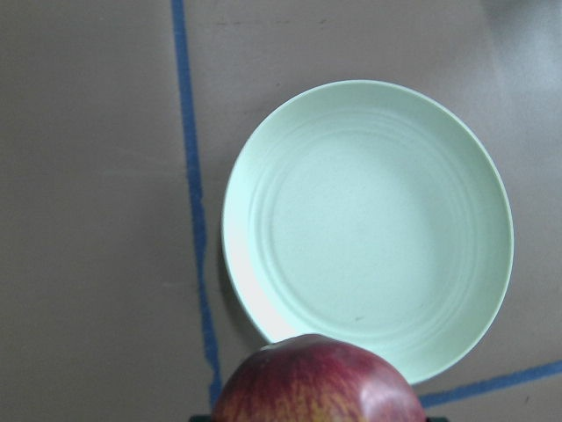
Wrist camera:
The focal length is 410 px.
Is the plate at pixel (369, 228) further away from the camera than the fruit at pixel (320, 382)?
Yes.
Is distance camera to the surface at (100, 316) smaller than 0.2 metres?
No.
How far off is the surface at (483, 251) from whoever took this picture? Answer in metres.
About 0.328 metres.
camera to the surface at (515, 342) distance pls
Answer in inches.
About 13.3 inches.
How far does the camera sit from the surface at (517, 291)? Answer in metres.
About 0.347 metres.
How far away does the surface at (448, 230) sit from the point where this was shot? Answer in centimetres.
About 33.6 centimetres.
